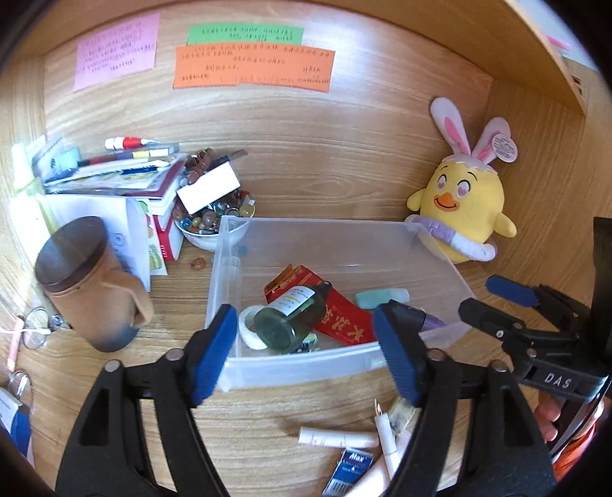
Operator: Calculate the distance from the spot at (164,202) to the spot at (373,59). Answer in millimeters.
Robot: The distance is about 329 mm.
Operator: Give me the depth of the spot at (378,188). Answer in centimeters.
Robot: Looks like 39.2 cm.
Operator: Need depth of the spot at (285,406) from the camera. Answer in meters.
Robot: Somewhere near 0.172 m.
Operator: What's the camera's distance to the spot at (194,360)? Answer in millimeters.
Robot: The camera is 68 mm from the spot at (194,360).
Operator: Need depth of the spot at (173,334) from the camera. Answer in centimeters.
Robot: About 20.6 cm from the camera.
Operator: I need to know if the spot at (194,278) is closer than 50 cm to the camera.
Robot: yes
